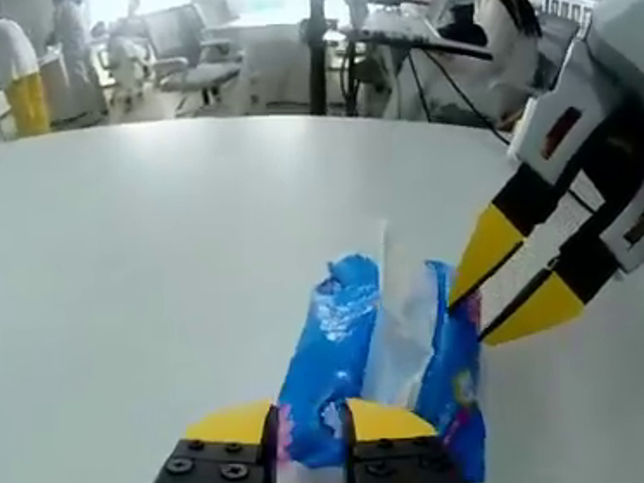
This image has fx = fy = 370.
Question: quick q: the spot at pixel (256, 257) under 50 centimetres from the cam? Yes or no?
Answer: Yes

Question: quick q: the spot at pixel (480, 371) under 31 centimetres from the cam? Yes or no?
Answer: Yes

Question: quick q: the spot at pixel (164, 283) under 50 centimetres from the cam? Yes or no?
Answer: Yes

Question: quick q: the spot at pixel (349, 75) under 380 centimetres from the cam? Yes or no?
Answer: Yes

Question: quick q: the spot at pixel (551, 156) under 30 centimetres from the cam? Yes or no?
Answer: Yes

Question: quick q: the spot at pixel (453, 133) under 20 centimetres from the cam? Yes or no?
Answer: No

